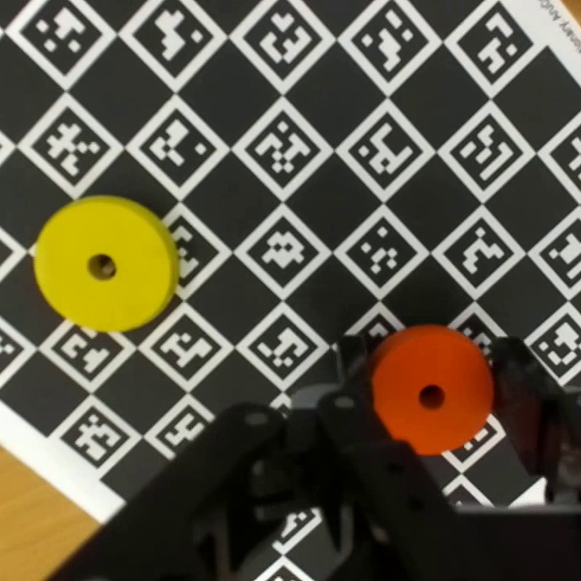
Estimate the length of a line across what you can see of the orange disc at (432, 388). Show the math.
Real span ≈ 3.7 cm
Edge pixels: (427, 325), (439, 453)
Apparent span = √((439 - 427)² + (453 - 325)²) = 129 px
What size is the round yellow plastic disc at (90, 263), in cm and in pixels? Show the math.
Real span ≈ 3.7 cm
Edge pixels: (34, 263), (177, 263)
Apparent span = 177 - 34 = 143 px
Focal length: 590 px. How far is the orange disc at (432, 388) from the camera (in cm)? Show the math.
Depth = focal length · real span / apparent span = 590 · 3.7 / 129 = 16.9 cm
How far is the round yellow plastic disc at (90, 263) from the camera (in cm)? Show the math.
Depth = focal length · real span / apparent span = 590 · 3.7 / 143 = 15.3 cm
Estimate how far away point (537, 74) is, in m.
0.159
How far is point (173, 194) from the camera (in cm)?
16.2
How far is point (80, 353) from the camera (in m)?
0.171
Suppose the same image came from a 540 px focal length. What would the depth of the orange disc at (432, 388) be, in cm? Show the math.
Depth = focal length · real span / apparent span = 540 · 3.7 / 129 = 15.5 cm
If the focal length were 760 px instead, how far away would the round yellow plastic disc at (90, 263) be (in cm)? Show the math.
Depth = focal length · real span / apparent span = 760 · 3.7 / 143 = 19.7 cm
